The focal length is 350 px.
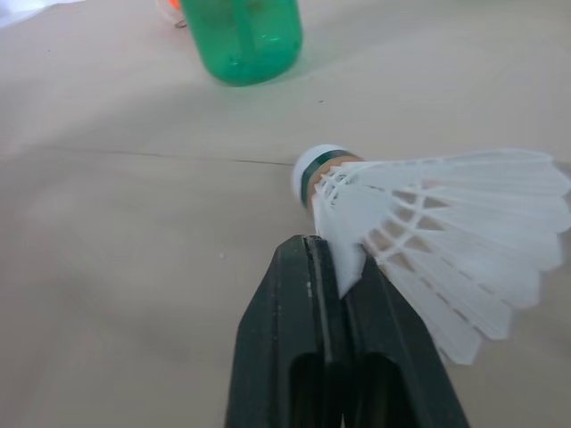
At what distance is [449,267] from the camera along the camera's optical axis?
0.106 metres

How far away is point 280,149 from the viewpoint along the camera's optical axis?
15.9cm

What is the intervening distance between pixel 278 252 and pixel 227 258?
0.159 feet

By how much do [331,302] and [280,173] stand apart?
0.299 feet

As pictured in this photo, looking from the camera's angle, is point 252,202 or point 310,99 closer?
point 252,202

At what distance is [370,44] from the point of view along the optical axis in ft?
0.701

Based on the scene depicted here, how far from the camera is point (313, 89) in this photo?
19.1cm

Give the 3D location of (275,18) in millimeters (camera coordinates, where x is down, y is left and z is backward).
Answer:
(-111, 7, -195)

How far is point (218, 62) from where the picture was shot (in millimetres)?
213

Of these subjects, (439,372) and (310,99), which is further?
(310,99)

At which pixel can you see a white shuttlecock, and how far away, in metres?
(429,223), 0.116 metres

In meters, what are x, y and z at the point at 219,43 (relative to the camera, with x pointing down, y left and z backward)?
(-0.102, 0.040, -0.204)

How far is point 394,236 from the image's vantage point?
0.115 meters

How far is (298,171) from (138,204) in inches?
2.99

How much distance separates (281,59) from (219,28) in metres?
0.039

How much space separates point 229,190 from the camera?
0.148m

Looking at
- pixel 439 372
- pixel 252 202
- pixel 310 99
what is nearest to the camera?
pixel 439 372

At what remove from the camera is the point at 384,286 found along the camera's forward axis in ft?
0.221
